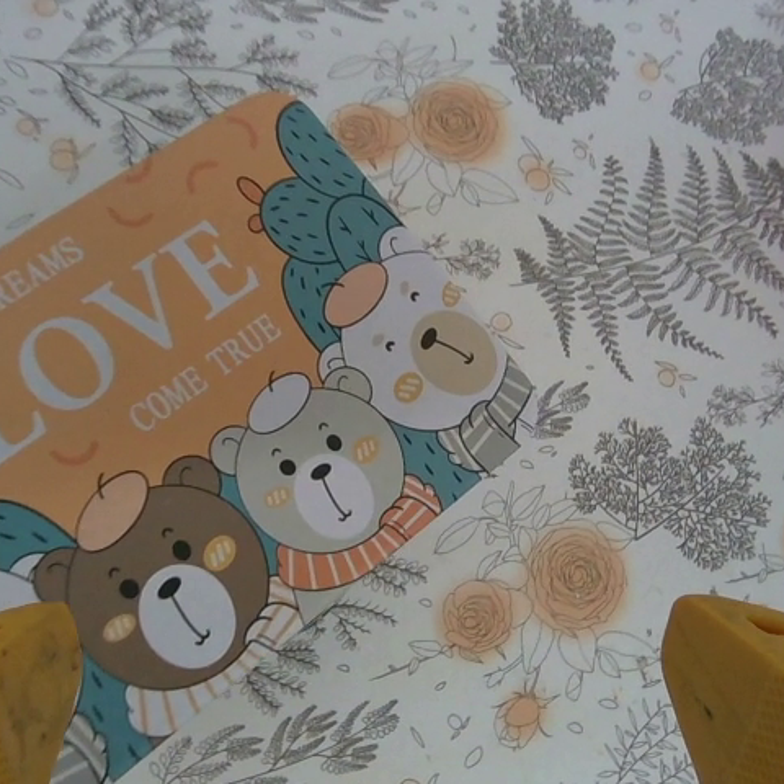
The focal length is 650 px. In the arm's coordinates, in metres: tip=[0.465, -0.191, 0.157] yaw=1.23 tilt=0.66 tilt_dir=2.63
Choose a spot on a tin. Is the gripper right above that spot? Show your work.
Tin: at (87, 376)
Where the gripper would land: (334, 587)
Gap right in the image ≈ -0.065 m
Gap up in the image ≈ 0.055 m
Image right, in the arm's axes = (cos(yaw), sin(yaw)) = (cos(1.23), sin(1.23)) = (0.334, 0.942)
Image up, in the arm's axes = (-sin(yaw), cos(yaw)) = (-0.942, 0.334)
Move = gap right × image right + gap up × image up = -0.065 × (0.334, 0.942) + 0.055 × (-0.942, 0.334) = (-0.074, -0.043) m
New position = tip + move = (0.465, -0.191) + (-0.074, -0.043) = (0.391, -0.234) m
Distance to move = √((-0.074)² + (-0.043)²) = 0.086 m
Lined up (within 0.02 m)? 0.086 ≥ 0.02, so no
